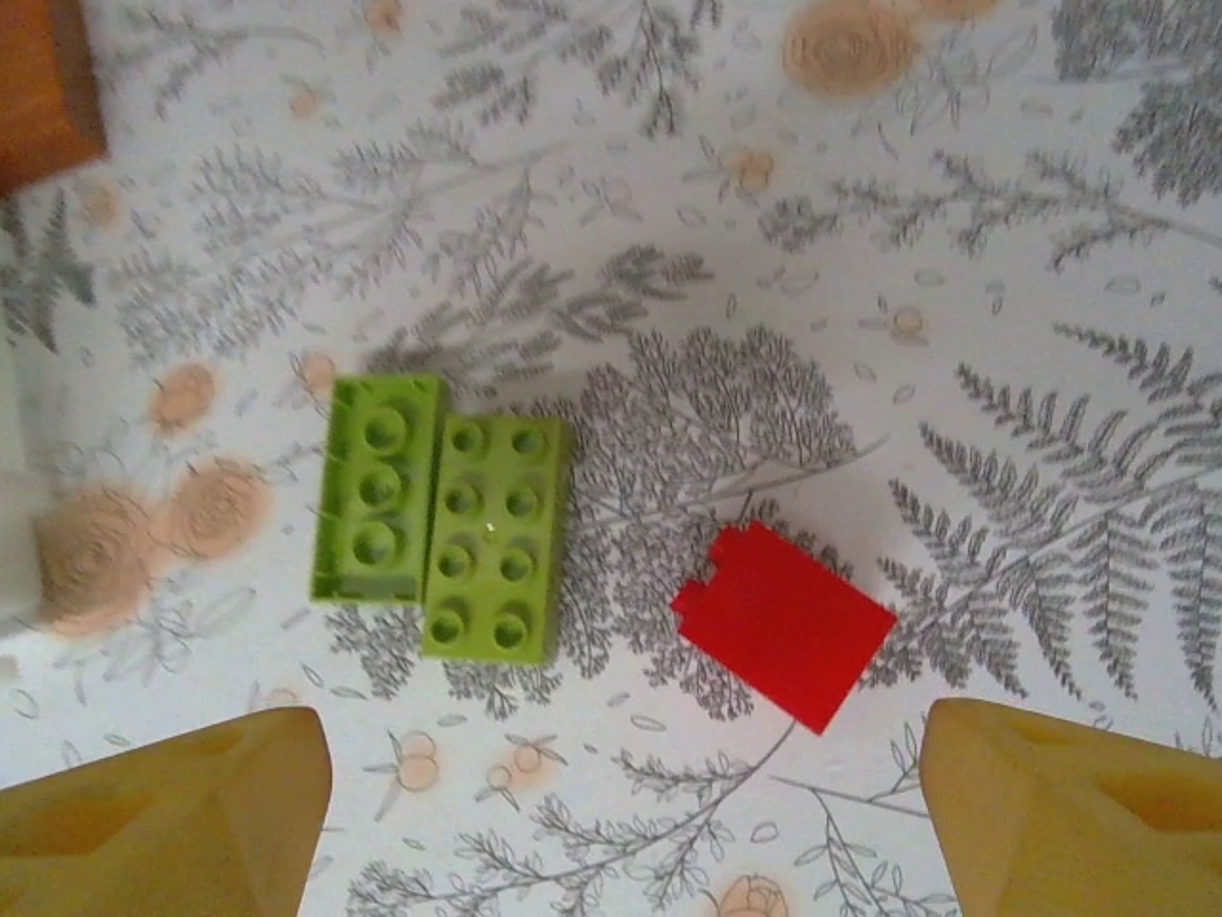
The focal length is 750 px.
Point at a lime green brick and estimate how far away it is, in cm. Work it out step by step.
Pixel: (503, 482)
Opposite edges: (486, 662), (507, 418)
Span in the image = √((507 − 486)² + (662 − 418)²) = 245 px
Actual span ≈ 6.2 cm
Distance from the camera = focal length × actual span / span in the image = 750 × 6.2 / 245 = 19.0 cm
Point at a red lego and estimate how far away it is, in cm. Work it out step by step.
Pixel: (774, 616)
Opposite edges: (714, 575), (858, 675)
Span in the image = √((858 − 714)² + (675 − 575)²) = 175 px
Actual span ≈ 3.8 cm
Distance from the camera = focal length × actual span / span in the image = 750 × 3.8 / 175 = 16.3 cm
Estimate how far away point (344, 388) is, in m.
0.214
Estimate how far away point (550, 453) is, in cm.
19.4
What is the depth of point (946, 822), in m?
0.089
